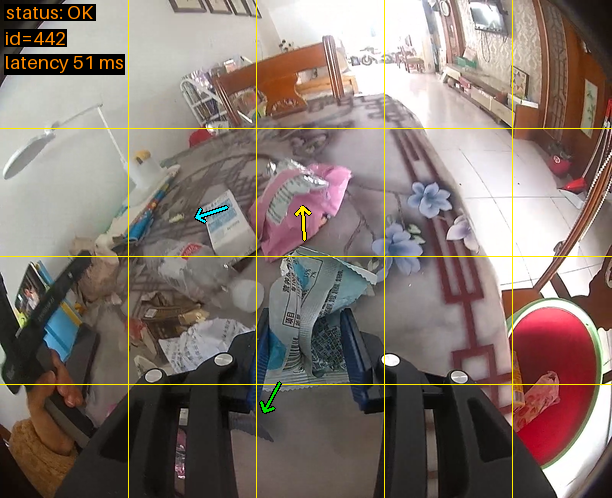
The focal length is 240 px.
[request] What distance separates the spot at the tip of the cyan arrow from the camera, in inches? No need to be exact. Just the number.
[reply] 15
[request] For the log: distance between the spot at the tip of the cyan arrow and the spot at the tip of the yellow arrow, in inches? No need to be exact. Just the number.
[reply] 10
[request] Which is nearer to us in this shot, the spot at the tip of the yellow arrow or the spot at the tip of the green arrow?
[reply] spot at the tip of the green arrow
